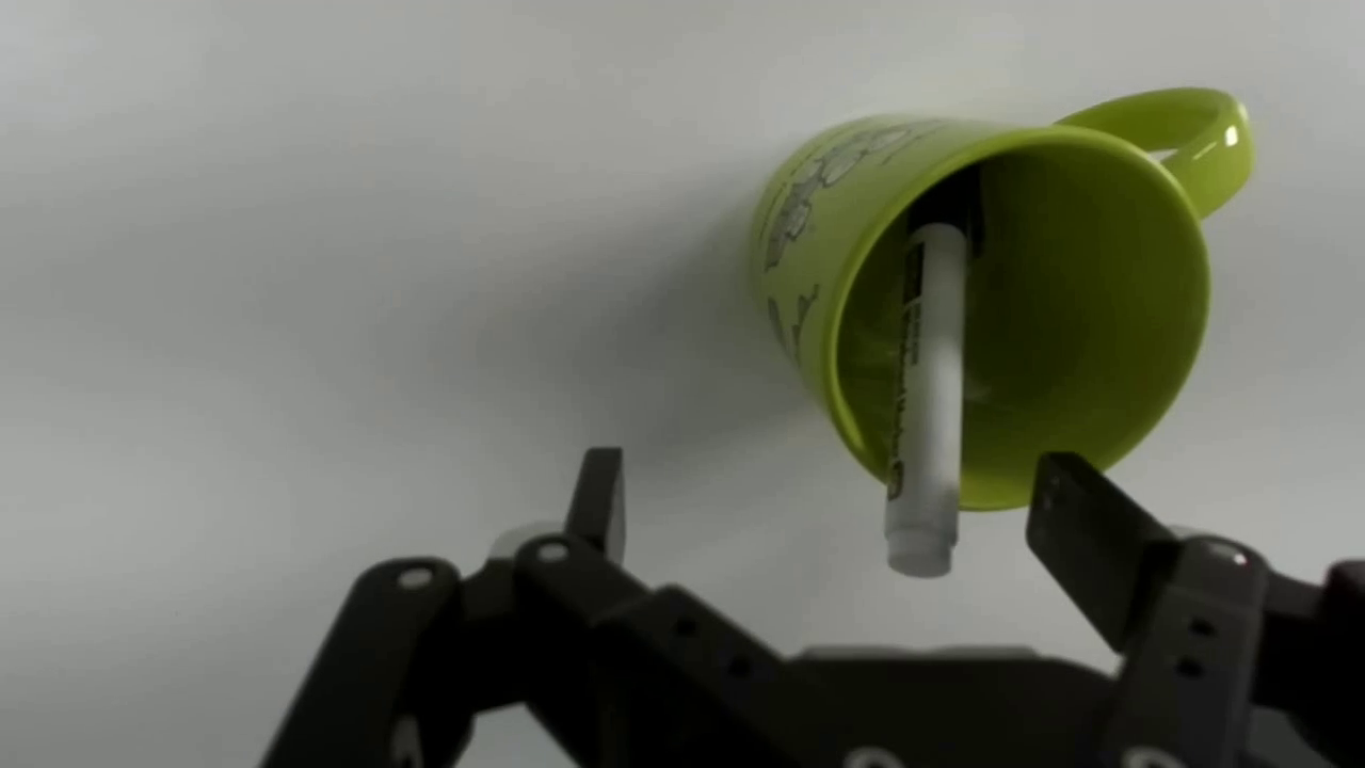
Give the depth of the lime-green mug at (1088, 281) relative to the camera.
0.195 m
If I'm looking through this camera, how far away is the white marker at (926, 438)?
0.167 m
Please work out how wide the white marker at (926, 438) is.
0.014 m
